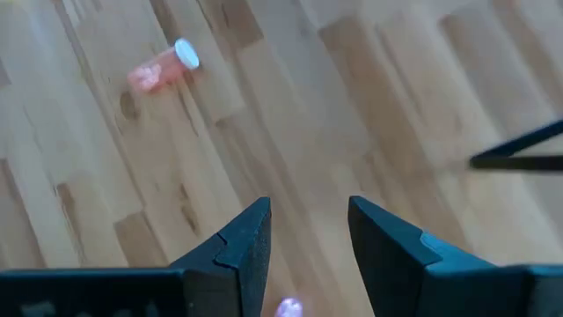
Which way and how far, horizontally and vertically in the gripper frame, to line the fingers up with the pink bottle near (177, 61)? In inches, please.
Move the gripper 4.3 in left and 1.9 in up.
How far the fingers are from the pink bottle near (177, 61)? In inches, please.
Around 8.4 in to the pink bottle near (177, 61).
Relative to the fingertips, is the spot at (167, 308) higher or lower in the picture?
The spot at (167, 308) is lower in the picture.
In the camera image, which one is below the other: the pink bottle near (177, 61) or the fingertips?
In the camera image, the fingertips are below the pink bottle near (177, 61).
